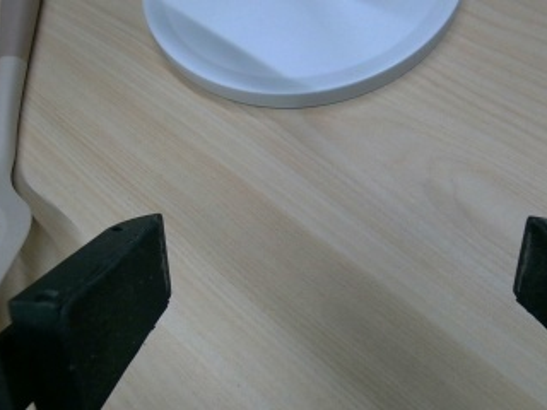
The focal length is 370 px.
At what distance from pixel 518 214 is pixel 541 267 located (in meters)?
0.108

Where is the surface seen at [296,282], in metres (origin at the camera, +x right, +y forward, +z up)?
(0.012, 0.180, -0.038)

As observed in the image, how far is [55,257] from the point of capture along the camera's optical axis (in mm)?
209

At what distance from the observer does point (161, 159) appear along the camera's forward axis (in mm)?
217

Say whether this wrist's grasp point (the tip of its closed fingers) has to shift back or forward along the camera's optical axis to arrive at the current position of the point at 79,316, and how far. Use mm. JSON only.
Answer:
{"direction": "back", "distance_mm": 48}

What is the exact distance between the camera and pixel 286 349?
0.171 meters

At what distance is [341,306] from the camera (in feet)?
0.566

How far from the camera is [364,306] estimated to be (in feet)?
0.559

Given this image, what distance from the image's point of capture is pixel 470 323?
0.523ft

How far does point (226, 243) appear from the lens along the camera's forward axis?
0.633 ft

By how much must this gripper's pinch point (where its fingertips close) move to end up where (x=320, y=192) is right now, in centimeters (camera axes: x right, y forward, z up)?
(0.5, 8.2, 1.3)

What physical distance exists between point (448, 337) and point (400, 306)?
0.024m

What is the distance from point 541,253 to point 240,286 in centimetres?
13.3

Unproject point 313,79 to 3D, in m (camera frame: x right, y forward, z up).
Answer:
(0.023, 0.204, 0.069)

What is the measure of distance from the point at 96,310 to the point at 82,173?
0.585 ft

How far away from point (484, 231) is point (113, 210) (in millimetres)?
193

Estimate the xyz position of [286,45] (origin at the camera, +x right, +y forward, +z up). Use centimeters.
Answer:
(0.8, 21.5, 9.3)

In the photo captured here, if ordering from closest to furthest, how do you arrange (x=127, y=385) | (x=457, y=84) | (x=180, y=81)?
(x=127, y=385)
(x=457, y=84)
(x=180, y=81)

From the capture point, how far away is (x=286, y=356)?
0.170m

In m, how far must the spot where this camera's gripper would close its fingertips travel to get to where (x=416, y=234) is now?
0.083

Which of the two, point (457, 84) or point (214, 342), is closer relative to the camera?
point (214, 342)

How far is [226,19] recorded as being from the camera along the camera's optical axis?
230mm

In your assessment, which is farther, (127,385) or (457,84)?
(457,84)

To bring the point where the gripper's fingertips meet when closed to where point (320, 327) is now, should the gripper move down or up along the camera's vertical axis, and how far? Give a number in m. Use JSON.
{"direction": "down", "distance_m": 0.050}

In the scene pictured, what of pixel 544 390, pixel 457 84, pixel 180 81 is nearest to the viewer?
pixel 544 390

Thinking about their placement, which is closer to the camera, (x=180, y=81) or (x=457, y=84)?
(x=457, y=84)

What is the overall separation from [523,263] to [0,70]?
0.301 metres
